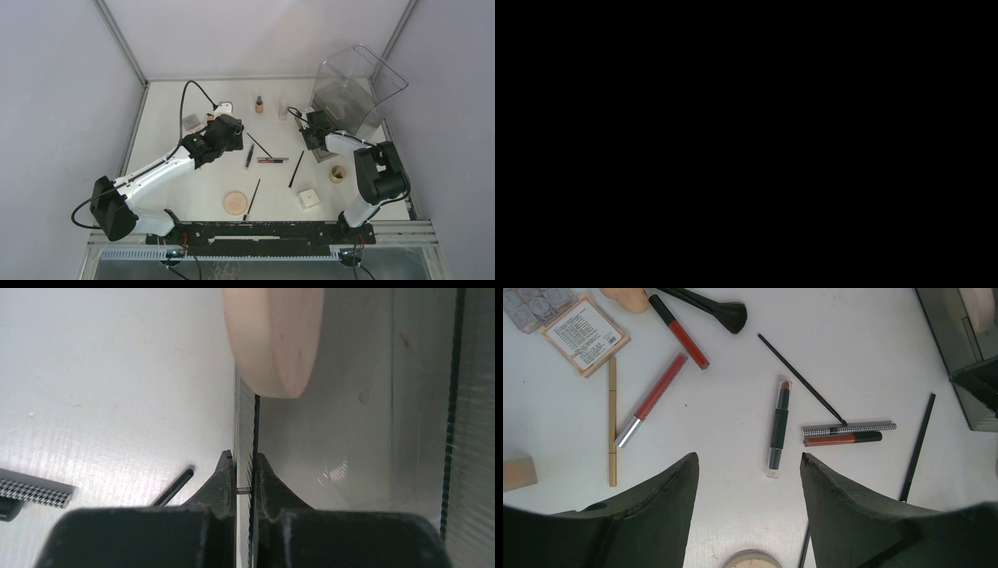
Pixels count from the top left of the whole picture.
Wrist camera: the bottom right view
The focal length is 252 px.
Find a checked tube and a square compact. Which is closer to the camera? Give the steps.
Checked tube: at (847, 428), depth ≈ 32.4 cm
Square compact: at (584, 334), depth ≈ 28.4 cm
Compare the depths: 28.4 < 32.4
Answer: square compact
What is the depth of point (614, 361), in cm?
29.6
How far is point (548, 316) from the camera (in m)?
0.281
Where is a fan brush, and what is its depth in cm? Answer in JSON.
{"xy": [707, 306], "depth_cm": 30.1}
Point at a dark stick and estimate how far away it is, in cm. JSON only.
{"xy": [777, 428], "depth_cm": 30.8}
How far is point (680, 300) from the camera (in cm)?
30.8
